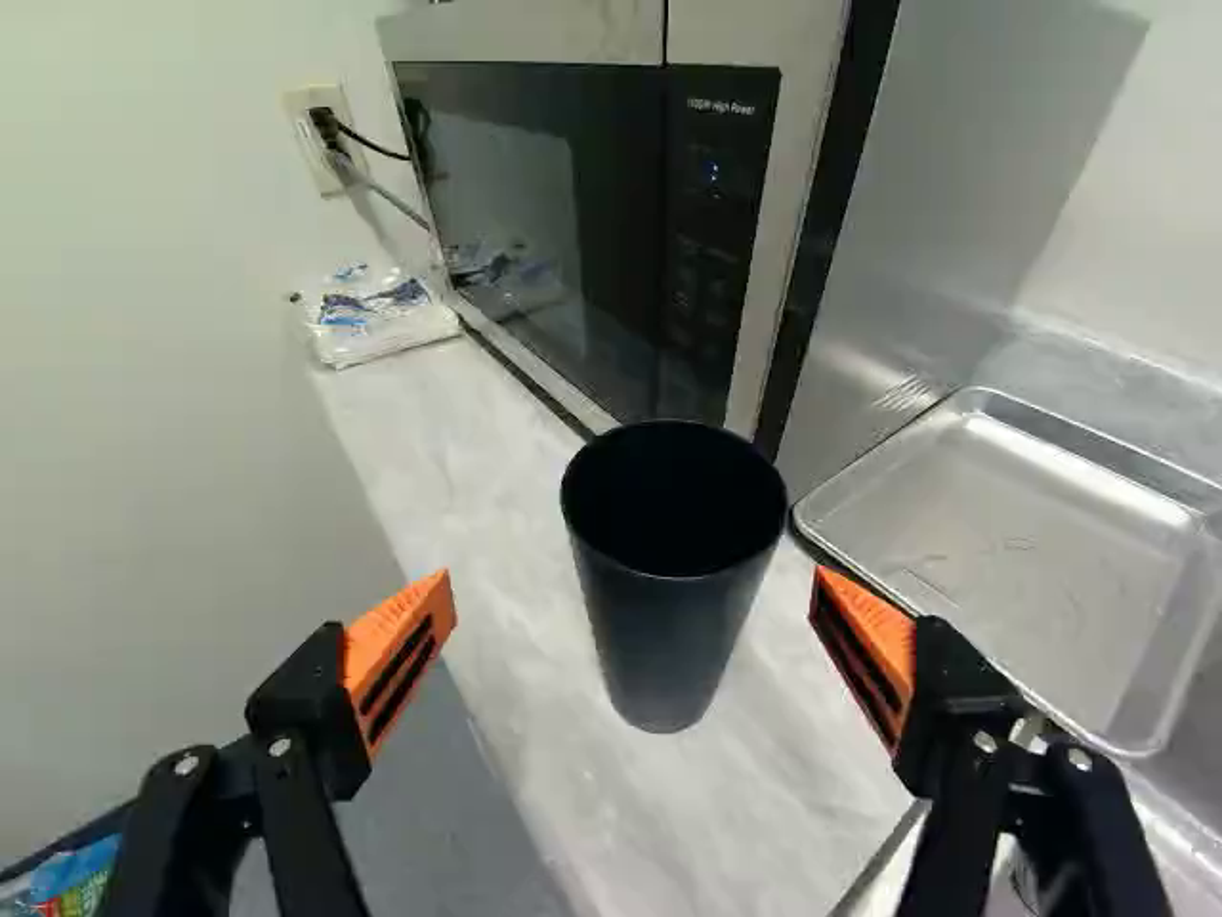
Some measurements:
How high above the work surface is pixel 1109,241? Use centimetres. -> 18.3 cm
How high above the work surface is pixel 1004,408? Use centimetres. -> 2.6 cm
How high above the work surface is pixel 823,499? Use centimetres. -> 2.6 cm
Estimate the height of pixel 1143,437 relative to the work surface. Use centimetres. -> 3.8 cm
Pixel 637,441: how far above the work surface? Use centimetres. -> 16.6 cm
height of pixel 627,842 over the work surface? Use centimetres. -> 0.0 cm
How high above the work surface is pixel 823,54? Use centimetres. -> 30.2 cm
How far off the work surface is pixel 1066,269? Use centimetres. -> 15.1 cm
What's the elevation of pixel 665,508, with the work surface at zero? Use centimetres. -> 12.7 cm
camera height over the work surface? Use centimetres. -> 29.8 cm
